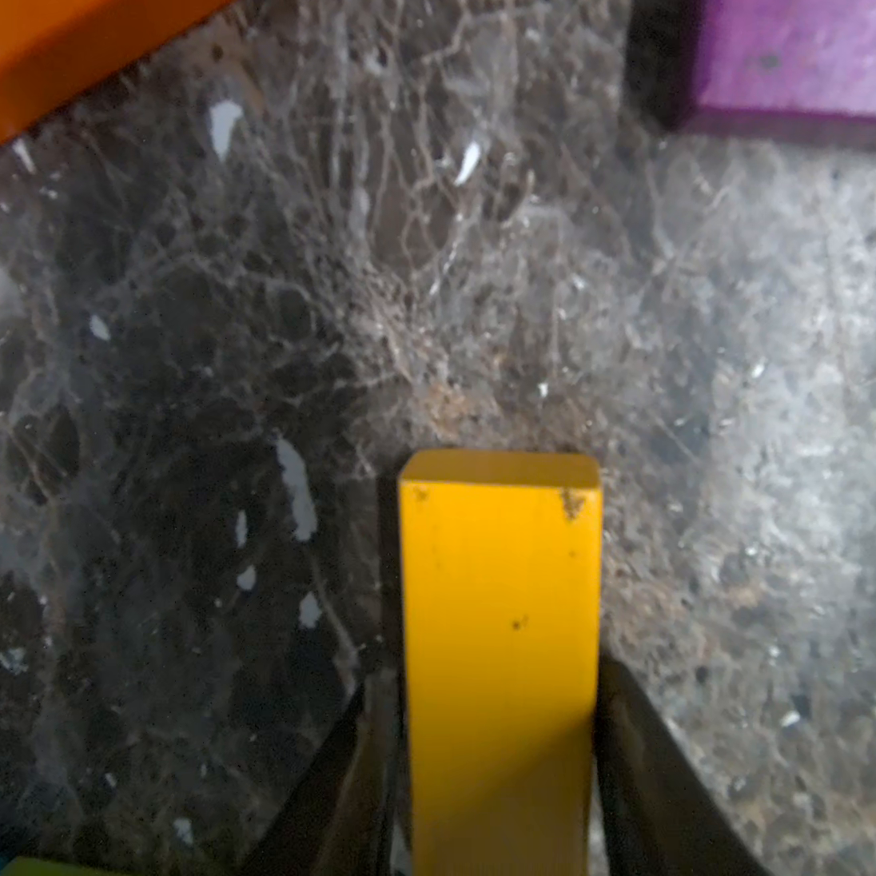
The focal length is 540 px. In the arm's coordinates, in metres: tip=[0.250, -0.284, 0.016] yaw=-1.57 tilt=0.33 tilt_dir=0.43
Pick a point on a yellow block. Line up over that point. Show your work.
Yellow block: at (496, 623)
Spot straight below the gripper: (488, 686)
Offset right in the image ~ 0.003 m
Offset up in the image ~ 0.020 m
Image right, in the arm's axes = (cos(yaw), sin(yaw)) = (cos(-1.57), sin(-1.57)) = (0.001, -1.000)
Image up, in the arm's axes = (-sin(yaw), cos(yaw)) = (1.000, 0.001)
Move = offset right * image right + offset up * image up = 0.003 * (0.001, -1.000) + 0.020 * (1.000, 0.001) = (0.020, -0.003) m
Goal = tip + move = (0.250, -0.284) + (0.020, -0.003) = (0.270, -0.287) m
Length of the move = sqrt(0.020**2 + (-0.003)**2) = 0.02022 m
Lined up before the move (within 0.02 m)? 0.02022 >= 0.02, so no
